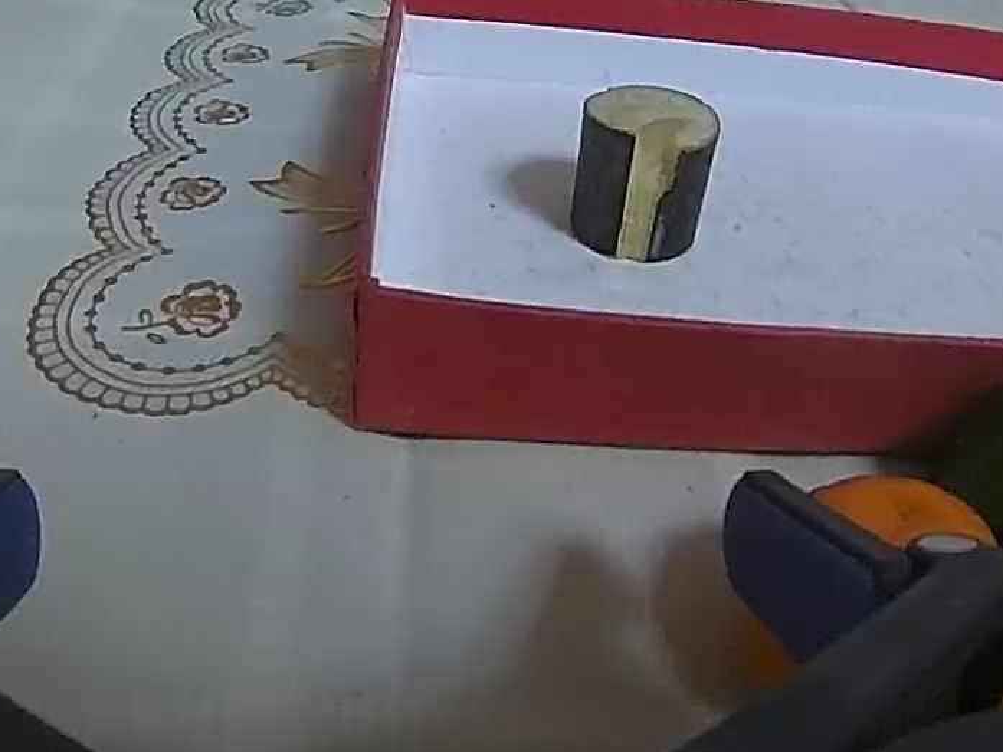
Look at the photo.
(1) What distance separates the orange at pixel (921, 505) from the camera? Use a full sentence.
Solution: The orange at pixel (921, 505) has a depth from the camera of 15.4 cm.
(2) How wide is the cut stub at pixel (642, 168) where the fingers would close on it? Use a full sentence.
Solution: Width-wise, the cut stub at pixel (642, 168) comes in at 3.3 cm.
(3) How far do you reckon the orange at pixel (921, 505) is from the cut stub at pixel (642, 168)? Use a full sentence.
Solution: A string stretched from the orange at pixel (921, 505) to the cut stub at pixel (642, 168) would measure 11.7 cm.
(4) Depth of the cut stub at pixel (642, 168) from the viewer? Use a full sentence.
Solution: From the lens, the cut stub at pixel (642, 168) is about 25.2 cm away.
